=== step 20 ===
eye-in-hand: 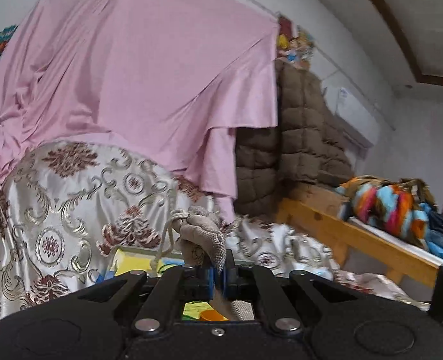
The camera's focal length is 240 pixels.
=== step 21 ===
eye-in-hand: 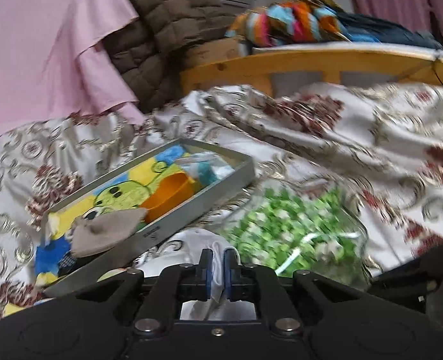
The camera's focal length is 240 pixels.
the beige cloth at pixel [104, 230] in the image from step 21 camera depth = 263 mm.
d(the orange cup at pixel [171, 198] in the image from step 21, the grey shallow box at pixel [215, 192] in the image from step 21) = 61 mm.
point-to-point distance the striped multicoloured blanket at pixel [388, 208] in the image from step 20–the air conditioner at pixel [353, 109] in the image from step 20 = 1334 mm.
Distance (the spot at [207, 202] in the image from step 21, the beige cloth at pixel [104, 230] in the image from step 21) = 141 mm.
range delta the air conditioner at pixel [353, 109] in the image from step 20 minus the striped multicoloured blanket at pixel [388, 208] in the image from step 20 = 1043 mm.
